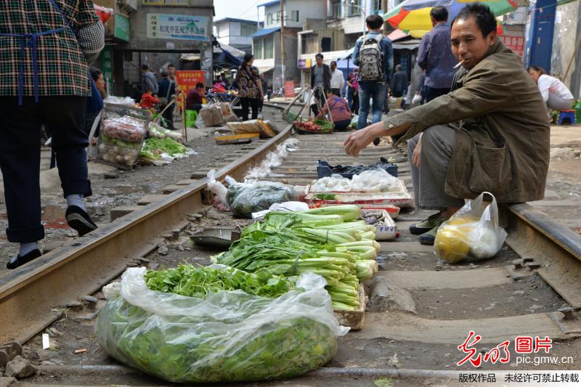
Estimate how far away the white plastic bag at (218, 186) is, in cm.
546.5
